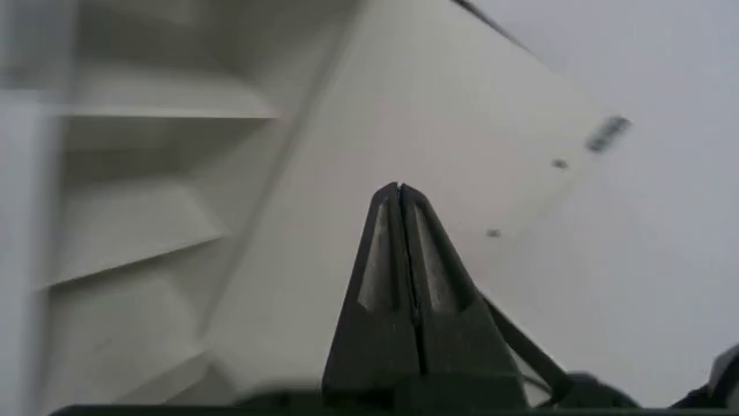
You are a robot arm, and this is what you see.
The range from the camera to the surface at column 729, row 250 is 0.57 m.
The range from the camera to the surface at column 708, row 127 is 0.56 m.
The vector from the surface at column 729, row 250 to the surface at column 708, row 127 has a length of 0.19 m.
